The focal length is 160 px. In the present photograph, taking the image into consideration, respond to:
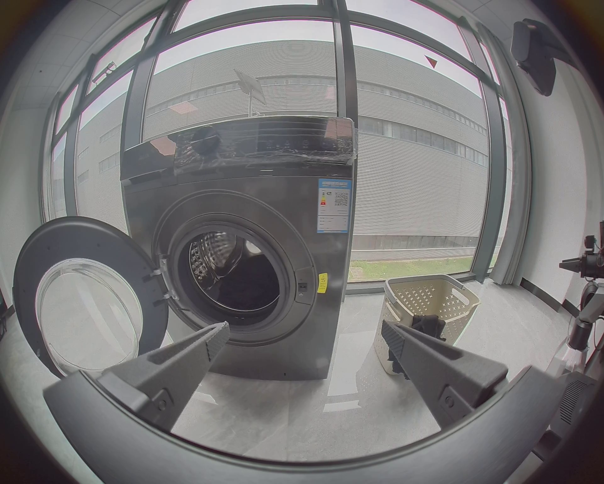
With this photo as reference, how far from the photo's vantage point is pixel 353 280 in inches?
44.01

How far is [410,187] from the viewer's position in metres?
0.909

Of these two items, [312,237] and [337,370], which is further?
[337,370]

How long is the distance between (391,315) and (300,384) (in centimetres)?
43.9

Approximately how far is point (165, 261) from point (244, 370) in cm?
47.0

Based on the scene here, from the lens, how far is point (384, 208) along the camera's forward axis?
953 millimetres

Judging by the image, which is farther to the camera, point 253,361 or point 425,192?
point 425,192

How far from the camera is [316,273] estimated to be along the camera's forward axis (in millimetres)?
369

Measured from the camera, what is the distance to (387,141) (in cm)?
82.1

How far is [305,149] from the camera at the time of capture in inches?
11.02

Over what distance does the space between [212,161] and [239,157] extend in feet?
0.191

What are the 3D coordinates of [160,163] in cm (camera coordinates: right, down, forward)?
(-31.5, -17.6, 27.3)

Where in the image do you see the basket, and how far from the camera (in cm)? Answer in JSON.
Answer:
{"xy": [433, 297], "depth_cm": 64.8}

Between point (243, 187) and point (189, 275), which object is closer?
point (243, 187)

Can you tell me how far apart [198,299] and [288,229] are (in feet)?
1.200

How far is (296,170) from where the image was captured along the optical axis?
298 mm

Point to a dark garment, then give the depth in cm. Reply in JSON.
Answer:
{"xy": [423, 327], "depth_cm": 37.4}

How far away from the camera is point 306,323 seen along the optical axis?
1.365ft

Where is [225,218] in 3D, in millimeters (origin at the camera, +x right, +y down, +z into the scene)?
(-166, -52, 334)
